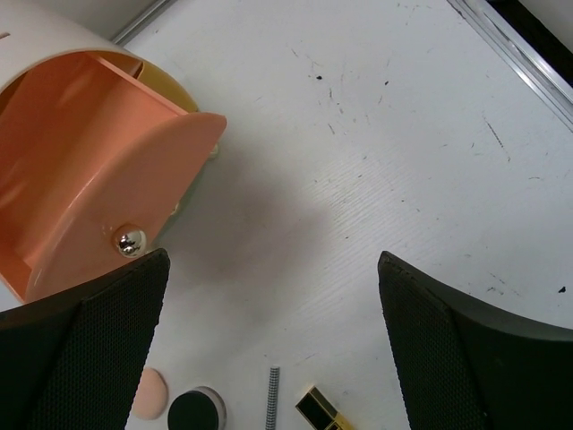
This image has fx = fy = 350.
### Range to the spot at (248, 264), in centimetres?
42.5 cm

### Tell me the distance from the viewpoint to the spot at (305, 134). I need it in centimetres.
42.6 cm

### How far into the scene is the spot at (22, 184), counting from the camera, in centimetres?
30.8 cm

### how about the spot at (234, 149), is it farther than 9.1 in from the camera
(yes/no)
yes

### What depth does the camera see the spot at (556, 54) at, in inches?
14.9 in

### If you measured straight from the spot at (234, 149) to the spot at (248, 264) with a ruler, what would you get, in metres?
0.151 m

